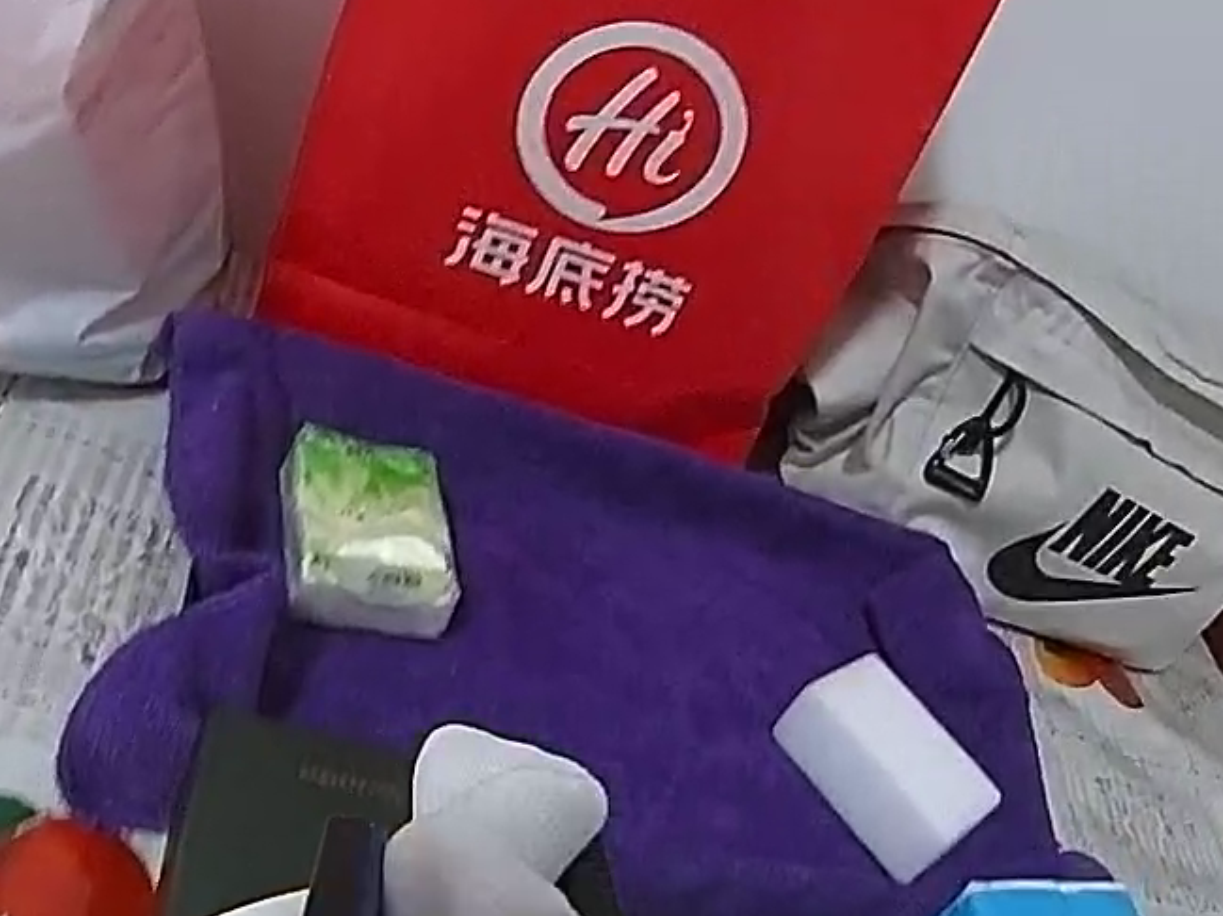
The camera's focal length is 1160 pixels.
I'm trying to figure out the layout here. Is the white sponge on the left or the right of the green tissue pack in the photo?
Right.

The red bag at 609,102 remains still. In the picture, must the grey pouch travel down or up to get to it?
Up.

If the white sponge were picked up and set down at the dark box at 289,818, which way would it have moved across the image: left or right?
Left.

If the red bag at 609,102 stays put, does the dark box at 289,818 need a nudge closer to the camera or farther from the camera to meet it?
Farther.

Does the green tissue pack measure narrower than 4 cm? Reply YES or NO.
NO.

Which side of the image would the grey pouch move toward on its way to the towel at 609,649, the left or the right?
Left.

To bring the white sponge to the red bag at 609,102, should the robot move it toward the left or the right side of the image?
Left.

